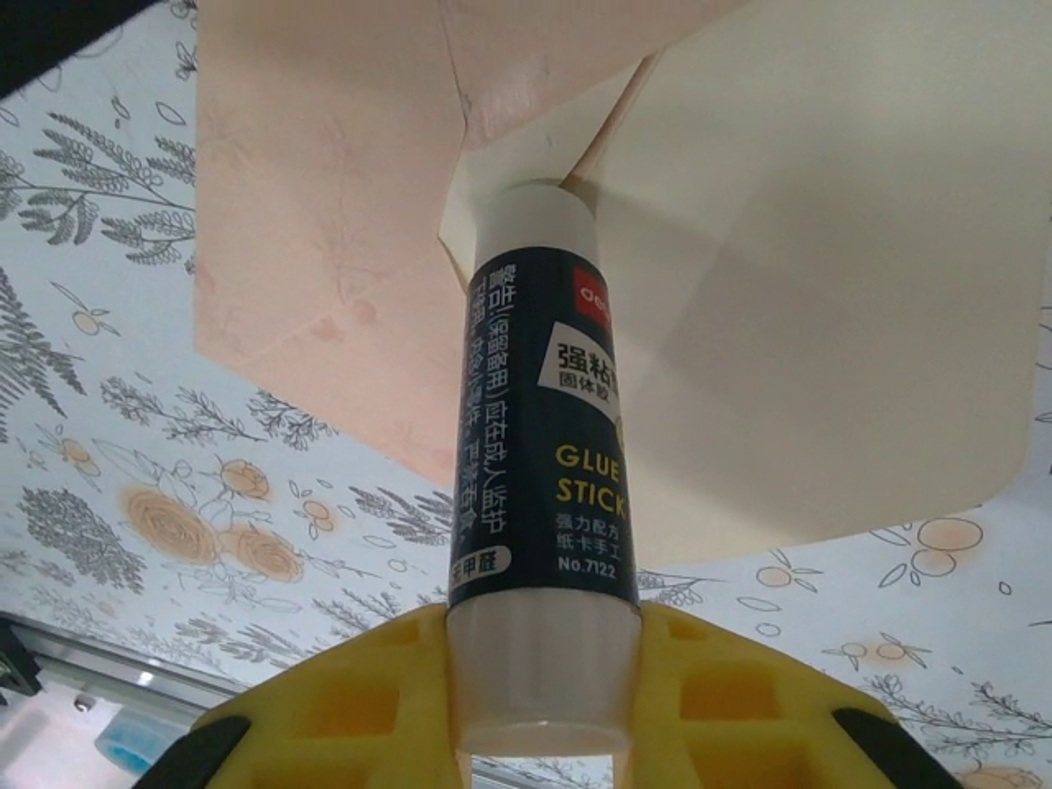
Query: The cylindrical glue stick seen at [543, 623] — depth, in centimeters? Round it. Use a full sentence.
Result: From where the picture was taken, the cylindrical glue stick seen at [543, 623] is about 7 cm away.
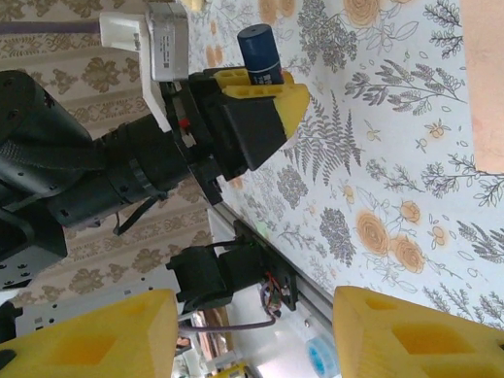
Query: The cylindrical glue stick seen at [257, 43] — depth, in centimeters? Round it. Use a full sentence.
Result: From where the picture was taken, the cylindrical glue stick seen at [257, 43] is about 26 cm away.
